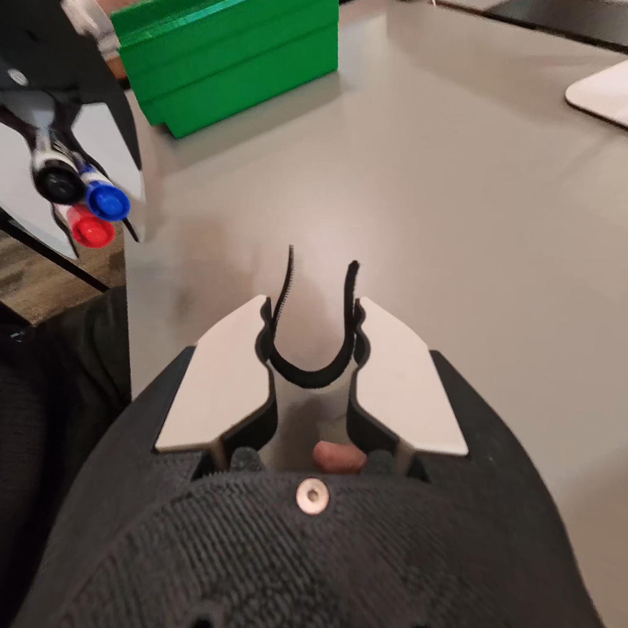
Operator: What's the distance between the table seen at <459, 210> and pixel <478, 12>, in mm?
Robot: Roughly 460 millimetres.
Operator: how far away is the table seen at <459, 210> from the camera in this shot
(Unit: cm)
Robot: Roughly 22.3 centimetres.
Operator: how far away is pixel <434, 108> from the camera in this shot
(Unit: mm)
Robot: Roughly 304 millimetres.
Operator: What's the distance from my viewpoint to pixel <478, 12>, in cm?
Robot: Roughly 42.0 centimetres.
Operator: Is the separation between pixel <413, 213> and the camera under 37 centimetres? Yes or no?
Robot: Yes.
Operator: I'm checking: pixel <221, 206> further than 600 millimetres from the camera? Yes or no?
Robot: No.
